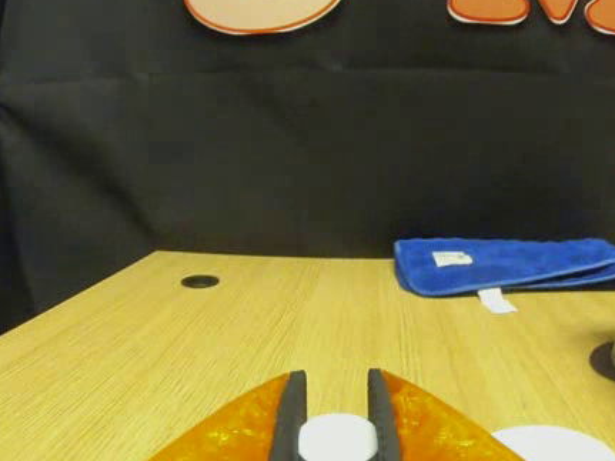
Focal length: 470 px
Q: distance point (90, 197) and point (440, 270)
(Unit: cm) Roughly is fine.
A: roughly 58cm
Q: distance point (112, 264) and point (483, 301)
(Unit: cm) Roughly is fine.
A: roughly 62cm
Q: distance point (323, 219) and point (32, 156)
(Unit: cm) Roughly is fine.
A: roughly 51cm
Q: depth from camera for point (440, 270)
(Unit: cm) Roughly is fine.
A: roughly 63cm
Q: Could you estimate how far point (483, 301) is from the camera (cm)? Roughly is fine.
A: roughly 57cm
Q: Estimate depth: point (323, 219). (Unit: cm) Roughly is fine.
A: roughly 73cm
